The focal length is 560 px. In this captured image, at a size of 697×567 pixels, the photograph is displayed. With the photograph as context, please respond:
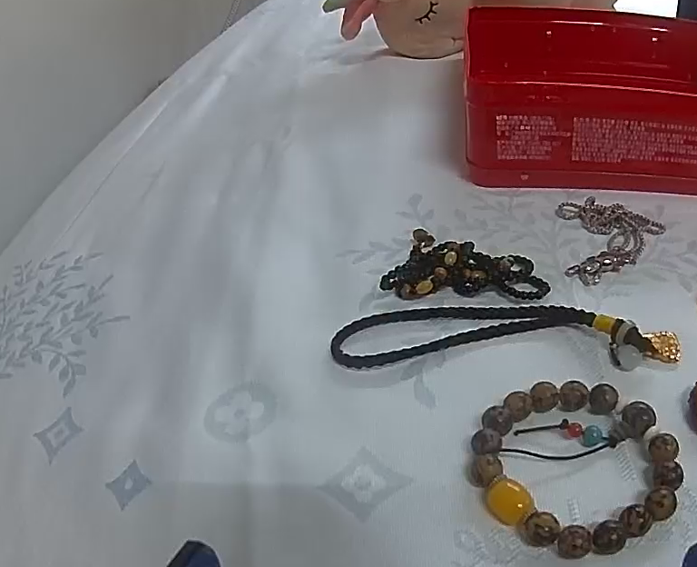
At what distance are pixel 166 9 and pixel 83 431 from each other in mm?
1700

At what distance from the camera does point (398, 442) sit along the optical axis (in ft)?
0.665

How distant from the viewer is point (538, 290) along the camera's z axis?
0.247m

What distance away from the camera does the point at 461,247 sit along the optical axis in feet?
0.880

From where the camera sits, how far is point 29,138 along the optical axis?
1118 millimetres

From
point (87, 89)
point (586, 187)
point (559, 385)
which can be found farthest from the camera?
point (87, 89)

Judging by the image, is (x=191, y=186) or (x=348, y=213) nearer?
(x=348, y=213)

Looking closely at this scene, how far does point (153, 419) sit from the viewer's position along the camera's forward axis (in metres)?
0.240

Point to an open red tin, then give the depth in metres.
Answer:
(641,116), 0.279 metres

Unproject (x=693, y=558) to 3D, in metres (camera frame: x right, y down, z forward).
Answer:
(0.068, 0.053, 0.085)

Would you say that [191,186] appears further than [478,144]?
Yes

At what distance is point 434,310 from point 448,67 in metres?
0.358

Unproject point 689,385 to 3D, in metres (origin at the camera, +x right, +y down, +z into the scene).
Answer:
(0.138, 0.038, 0.194)

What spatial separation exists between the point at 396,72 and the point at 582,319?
38.1cm

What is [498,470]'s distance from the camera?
177 millimetres

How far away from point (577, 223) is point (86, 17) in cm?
143.6

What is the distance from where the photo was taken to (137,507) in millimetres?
204

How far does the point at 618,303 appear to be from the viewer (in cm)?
23.7

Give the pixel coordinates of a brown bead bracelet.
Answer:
(577, 471)
